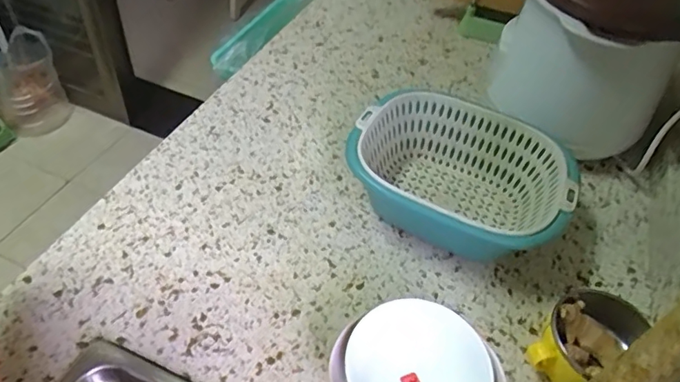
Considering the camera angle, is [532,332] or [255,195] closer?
[532,332]

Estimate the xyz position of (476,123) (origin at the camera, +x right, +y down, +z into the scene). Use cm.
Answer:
(16.3, -8.1, 61.3)

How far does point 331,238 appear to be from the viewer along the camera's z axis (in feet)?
1.833

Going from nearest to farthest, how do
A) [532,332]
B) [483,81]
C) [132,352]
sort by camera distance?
[132,352] → [532,332] → [483,81]

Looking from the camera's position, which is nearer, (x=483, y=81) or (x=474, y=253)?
(x=474, y=253)

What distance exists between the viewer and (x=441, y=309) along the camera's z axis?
0.433 meters

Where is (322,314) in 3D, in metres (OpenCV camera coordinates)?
(-0.017, 0.119, 0.493)

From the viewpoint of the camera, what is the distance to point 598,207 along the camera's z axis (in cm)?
62.0

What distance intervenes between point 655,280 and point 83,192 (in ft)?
5.070

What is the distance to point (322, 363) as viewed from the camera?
1.513ft

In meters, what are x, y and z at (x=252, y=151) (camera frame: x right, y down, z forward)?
(-0.110, -0.049, 0.638)

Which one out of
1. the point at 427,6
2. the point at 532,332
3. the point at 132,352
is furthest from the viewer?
the point at 427,6

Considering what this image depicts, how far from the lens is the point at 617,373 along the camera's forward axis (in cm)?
34.2

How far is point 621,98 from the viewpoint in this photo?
771 mm

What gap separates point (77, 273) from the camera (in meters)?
0.499

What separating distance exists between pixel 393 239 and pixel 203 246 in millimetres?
203

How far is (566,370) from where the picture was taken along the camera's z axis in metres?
0.441

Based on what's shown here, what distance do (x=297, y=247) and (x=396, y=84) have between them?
337 mm

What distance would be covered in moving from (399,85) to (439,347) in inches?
17.23

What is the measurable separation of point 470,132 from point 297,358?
33.2 centimetres

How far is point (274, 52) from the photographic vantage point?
789 millimetres

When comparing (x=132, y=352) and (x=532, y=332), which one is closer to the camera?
(x=132, y=352)

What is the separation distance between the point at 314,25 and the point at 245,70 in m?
0.180
